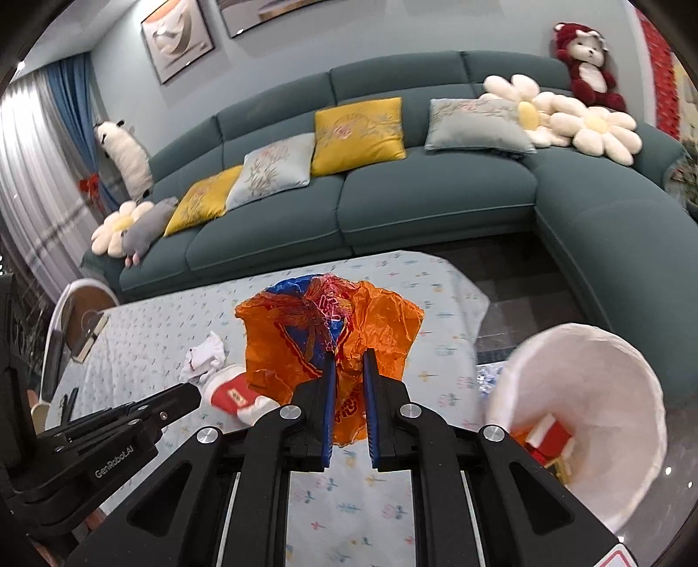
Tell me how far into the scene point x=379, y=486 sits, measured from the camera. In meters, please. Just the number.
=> 0.22
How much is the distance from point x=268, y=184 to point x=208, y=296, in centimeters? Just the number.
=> 64
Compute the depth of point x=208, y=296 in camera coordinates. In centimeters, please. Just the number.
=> 56
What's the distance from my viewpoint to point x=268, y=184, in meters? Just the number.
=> 1.01
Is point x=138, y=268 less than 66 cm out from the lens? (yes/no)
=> No
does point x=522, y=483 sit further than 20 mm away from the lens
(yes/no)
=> Yes
